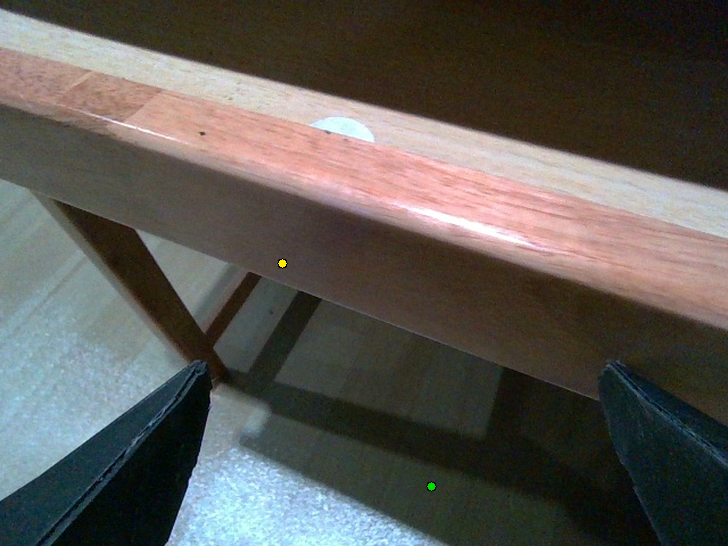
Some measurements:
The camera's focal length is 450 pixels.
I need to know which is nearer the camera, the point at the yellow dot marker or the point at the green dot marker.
point at the yellow dot marker
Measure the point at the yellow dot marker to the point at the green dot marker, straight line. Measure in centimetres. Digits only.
67.1
